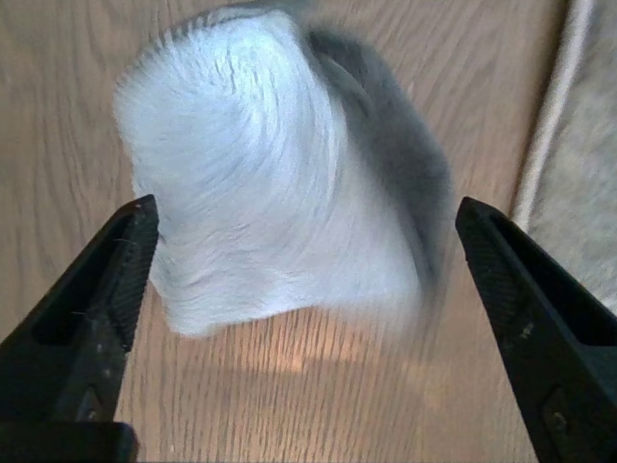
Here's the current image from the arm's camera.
**Question:** Distance, the cloth at (257, 172) to the point at (268, 193) (centimeters)? Digits only.
**Answer:** 1.2

**Question:** Camera-to-cloth at (257, 172) range (centimeters)? Digits only.
**Answer:** 22.5

**Question:** Need depth of the point at (459, 54) from the camera. (Unit: centimeters) Digits only.
**Answer:** 22.9

**Question:** Find the distance between the point at (252, 286) and the camera. (Unit: centimeters) Digits only.
**Answer:** 24.4

**Question:** How far would I have to move to get from the point at (459, 54) to the point at (421, 422) in a straight line (centimeters)? Digits only.
**Answer:** 22.4

**Question:** Can you tell how far the point at (404, 353) is from the camera (centimeters)? Digits only.
**Answer:** 28.1

